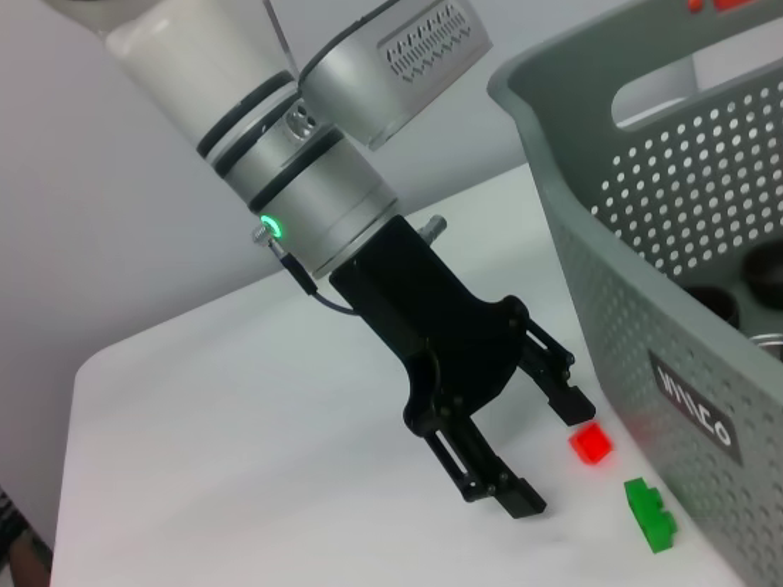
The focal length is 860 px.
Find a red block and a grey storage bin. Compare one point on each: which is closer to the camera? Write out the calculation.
Red block: pixel (589, 443), depth ≈ 44.7 cm
Grey storage bin: pixel (731, 226), depth ≈ 49.8 cm
Comparison: 44.7 < 49.8
Closer to the camera: red block
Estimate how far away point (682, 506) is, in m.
0.403
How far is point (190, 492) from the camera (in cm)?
53.5
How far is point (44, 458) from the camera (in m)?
0.806
